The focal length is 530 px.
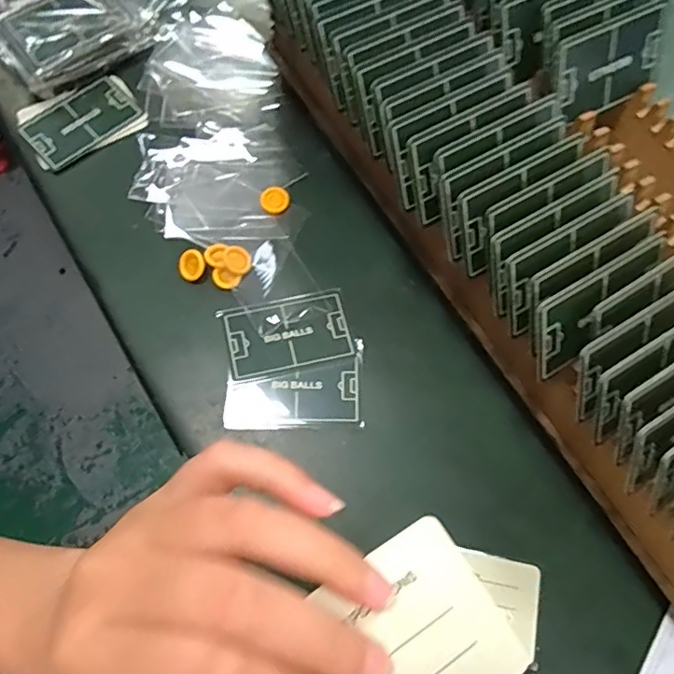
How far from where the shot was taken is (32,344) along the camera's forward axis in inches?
45.50

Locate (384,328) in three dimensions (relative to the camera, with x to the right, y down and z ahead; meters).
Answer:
(0.032, -0.005, 0.365)

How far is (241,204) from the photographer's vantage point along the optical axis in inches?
15.71

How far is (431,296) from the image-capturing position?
0.37m

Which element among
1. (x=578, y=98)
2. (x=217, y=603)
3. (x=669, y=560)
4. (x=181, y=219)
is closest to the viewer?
(x=217, y=603)

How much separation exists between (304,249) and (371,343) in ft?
0.28

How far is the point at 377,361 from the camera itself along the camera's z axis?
0.35 metres

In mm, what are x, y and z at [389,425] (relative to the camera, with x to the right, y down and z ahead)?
(34, 58, 341)

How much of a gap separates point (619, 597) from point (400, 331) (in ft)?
0.69

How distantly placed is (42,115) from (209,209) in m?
0.16

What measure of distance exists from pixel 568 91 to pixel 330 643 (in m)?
0.33

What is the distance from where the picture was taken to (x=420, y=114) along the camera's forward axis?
299 millimetres

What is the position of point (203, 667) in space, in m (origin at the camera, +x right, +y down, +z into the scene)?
(-0.032, 0.080, 0.122)

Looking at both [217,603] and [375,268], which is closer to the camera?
[217,603]

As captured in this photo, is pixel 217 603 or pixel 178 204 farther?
pixel 178 204

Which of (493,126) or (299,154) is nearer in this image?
(493,126)

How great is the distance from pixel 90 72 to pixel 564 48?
13.66 inches

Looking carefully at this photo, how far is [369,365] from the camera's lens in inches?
13.91

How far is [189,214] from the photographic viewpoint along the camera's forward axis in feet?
1.29

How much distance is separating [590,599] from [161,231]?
0.37m

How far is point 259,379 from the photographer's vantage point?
346mm

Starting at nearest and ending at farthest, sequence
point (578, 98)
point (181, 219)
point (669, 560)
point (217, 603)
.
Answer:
point (217, 603)
point (669, 560)
point (578, 98)
point (181, 219)

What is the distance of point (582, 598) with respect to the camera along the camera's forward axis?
30.6 centimetres
